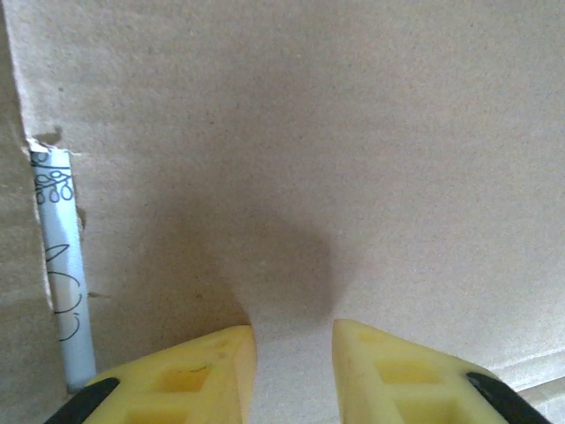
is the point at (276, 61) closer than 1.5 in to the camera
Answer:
No.
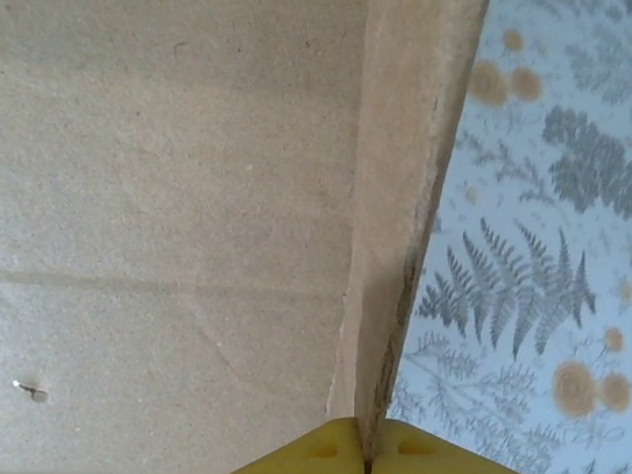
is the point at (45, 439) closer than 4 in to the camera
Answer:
No.
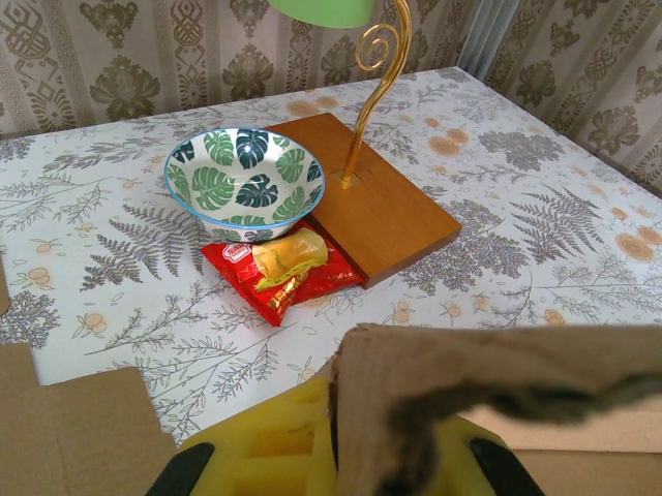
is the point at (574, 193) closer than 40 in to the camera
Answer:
Yes.
